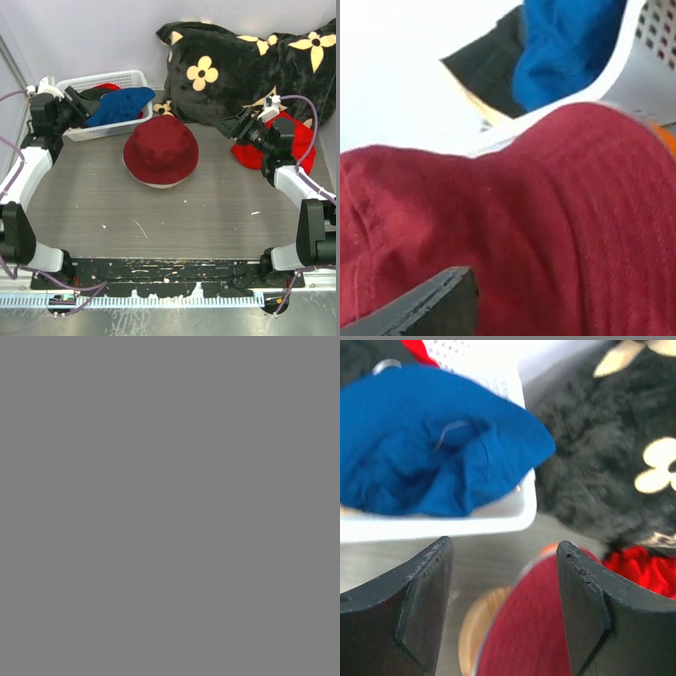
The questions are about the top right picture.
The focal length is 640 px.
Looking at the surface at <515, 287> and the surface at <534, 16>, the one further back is the surface at <534, 16>.
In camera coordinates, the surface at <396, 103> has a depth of 90.5 centimetres.
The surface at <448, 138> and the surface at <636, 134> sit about 66.3 centimetres from each other.
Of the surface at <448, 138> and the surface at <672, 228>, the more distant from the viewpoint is the surface at <448, 138>.
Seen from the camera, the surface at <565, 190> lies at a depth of 27.1 centimetres.
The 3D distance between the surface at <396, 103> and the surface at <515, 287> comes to 69.5 centimetres.
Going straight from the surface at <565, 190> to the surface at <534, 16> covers 21.9 centimetres.
